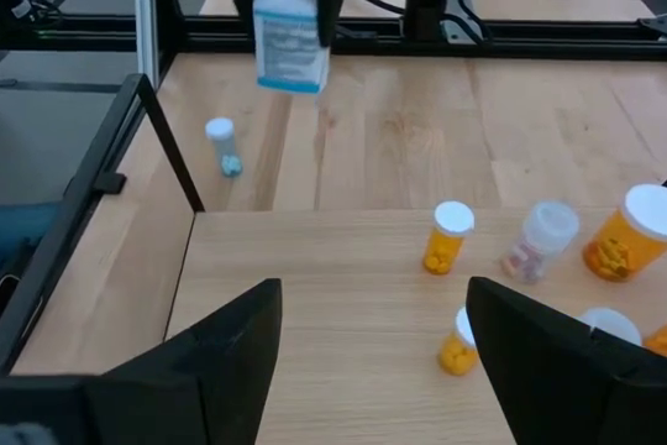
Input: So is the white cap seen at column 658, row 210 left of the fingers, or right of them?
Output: right
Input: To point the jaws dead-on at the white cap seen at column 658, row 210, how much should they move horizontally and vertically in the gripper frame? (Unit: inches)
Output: right: 8.0 inches, down: 1.1 inches
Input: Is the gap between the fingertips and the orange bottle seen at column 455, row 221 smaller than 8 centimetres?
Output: nope
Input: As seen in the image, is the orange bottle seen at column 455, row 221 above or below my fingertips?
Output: above
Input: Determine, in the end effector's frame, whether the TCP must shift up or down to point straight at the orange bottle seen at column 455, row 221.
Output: down
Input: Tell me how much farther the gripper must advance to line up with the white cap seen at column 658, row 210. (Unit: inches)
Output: ~6.1 inches
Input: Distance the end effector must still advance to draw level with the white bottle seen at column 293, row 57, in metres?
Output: ~0.196 metres
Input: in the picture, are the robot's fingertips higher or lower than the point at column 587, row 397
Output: higher
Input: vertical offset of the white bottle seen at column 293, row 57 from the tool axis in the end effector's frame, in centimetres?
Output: up: 6.7 centimetres
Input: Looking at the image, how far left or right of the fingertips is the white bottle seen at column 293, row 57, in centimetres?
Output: left: 4.0 centimetres
